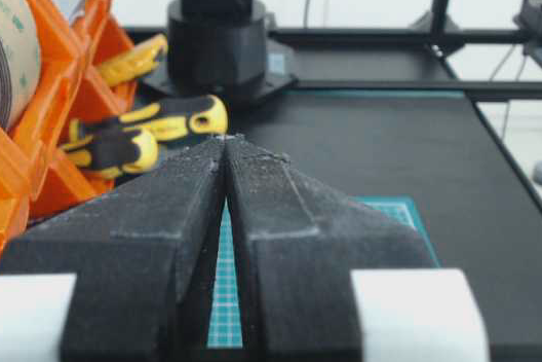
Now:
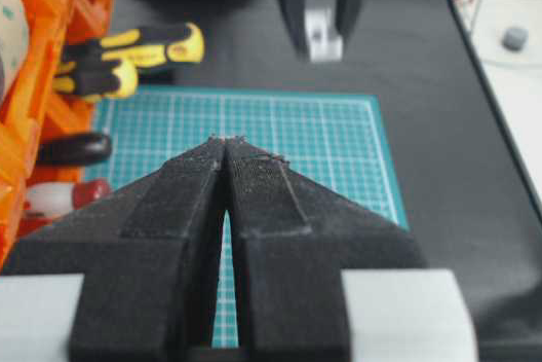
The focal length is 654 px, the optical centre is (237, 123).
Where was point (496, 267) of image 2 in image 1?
out of view
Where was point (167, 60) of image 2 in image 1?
[190, 132]
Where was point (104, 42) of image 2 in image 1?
[122, 118]
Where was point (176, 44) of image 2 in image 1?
[198, 115]
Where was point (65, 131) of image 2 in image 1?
[78, 197]
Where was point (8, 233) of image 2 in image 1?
[3, 245]
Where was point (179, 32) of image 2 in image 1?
[201, 103]
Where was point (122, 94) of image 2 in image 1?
[142, 164]
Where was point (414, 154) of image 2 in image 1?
[460, 254]
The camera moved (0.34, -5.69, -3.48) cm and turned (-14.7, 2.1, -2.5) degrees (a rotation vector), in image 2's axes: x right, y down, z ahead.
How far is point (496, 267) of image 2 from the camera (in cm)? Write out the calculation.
In image 1: out of view, so can't triangulate
Estimated depth ≈ 53.6 cm
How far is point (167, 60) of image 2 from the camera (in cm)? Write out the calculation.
In image 1: (190, 132)
Lens distortion: small
Corrected for the turn = (190, 132) rotated by (14.7, -2.1, 2.5) degrees = (167, -42)
Shift in y = -42 - 60 = -102 px
Pixels from centre = -42 - 123 = -165 px
Depth = (focal length · move down - pixels from centre · move ahead) / shift = (654 · (-5.69) - (-165) · (-3.48)) / (-102) = (-3721.26 - 574.2) / (-102) = -4295.46 / (-102) = 42.1 cm
